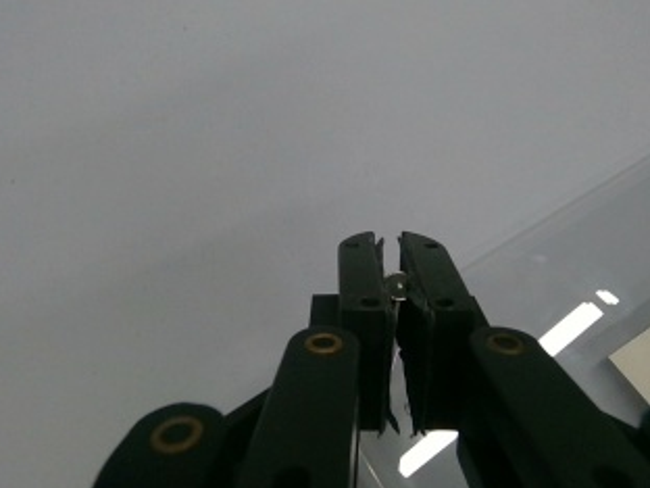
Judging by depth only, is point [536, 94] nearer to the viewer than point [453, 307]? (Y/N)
N
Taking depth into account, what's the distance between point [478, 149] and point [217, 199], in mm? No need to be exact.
approx 102 mm
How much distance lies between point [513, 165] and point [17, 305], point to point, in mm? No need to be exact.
Roughly 179 mm.
